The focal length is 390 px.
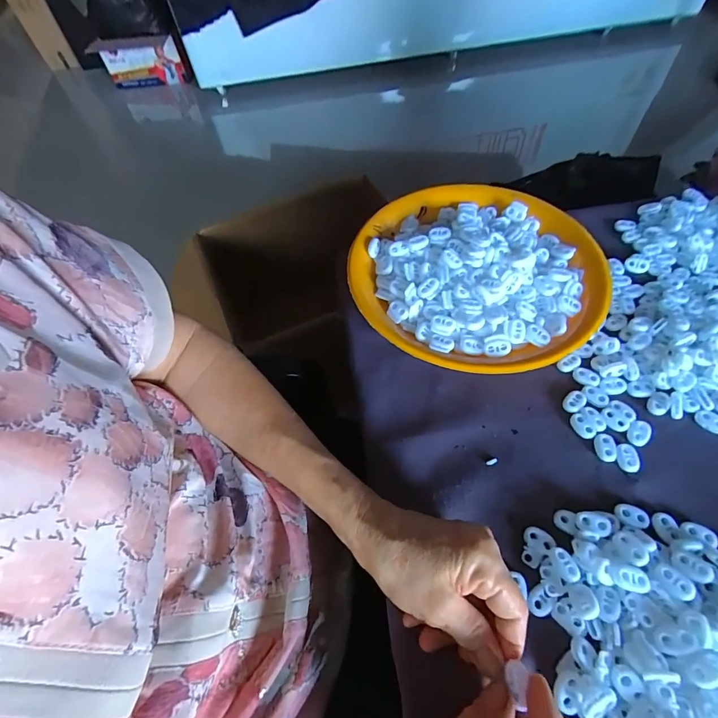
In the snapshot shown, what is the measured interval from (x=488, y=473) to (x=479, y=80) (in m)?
2.45

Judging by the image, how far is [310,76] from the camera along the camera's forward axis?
1887mm

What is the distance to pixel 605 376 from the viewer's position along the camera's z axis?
349mm

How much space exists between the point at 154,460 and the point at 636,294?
0.45 meters

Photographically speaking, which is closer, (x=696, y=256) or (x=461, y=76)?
(x=696, y=256)

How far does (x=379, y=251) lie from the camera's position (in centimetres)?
41.1

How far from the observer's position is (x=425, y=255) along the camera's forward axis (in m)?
0.39

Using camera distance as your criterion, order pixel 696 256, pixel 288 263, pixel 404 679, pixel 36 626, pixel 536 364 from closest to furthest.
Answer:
pixel 36 626 < pixel 404 679 < pixel 536 364 < pixel 696 256 < pixel 288 263

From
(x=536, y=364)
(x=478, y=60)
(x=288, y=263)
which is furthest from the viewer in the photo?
(x=478, y=60)

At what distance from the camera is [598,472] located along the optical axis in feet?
1.01

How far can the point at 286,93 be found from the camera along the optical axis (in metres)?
1.97

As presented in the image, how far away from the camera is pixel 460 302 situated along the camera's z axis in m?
0.36

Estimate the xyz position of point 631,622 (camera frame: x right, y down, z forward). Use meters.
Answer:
(0.171, 0.165, 0.246)

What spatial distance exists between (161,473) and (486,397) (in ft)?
0.85

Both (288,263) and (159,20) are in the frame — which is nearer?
(288,263)

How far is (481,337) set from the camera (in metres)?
0.34

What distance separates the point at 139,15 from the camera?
2.07 metres

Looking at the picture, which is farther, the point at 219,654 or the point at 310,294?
the point at 310,294

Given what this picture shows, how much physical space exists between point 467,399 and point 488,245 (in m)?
0.15

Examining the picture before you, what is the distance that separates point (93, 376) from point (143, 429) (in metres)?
0.04

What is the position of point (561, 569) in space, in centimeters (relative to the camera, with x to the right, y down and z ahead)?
(13.7, 14.3, 26.5)

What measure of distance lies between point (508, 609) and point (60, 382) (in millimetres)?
255

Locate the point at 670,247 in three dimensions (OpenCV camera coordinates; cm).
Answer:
(33.8, -12.1, 42.6)
